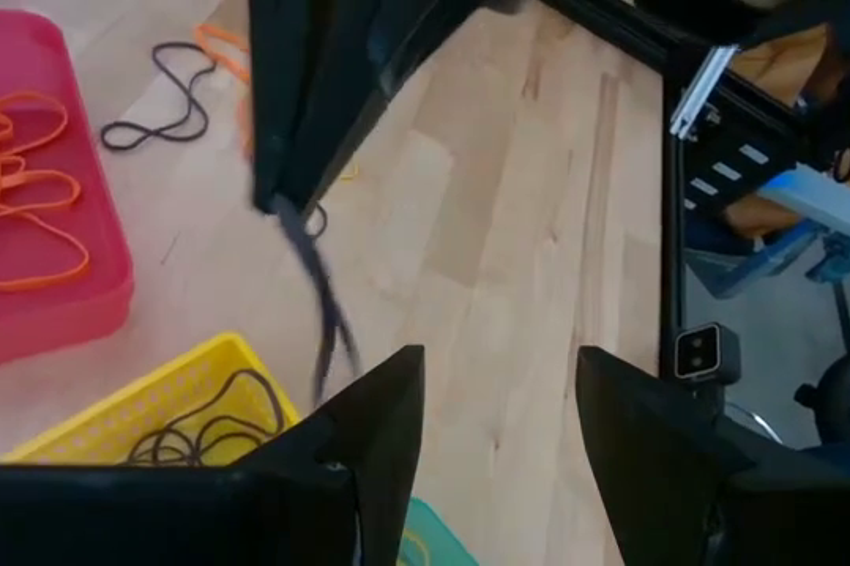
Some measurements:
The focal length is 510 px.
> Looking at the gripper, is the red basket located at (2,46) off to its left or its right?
left
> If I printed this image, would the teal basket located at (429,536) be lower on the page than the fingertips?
yes
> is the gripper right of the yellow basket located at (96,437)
yes
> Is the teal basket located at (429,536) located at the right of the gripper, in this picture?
no
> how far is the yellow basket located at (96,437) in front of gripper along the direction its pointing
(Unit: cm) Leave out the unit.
10.7
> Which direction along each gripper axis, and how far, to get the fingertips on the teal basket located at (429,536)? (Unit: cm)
left: 1.9 / down: 16.4 / forward: 11.5
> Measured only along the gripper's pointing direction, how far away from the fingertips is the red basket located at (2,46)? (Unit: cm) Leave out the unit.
22.2
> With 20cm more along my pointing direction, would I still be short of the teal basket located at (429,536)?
no
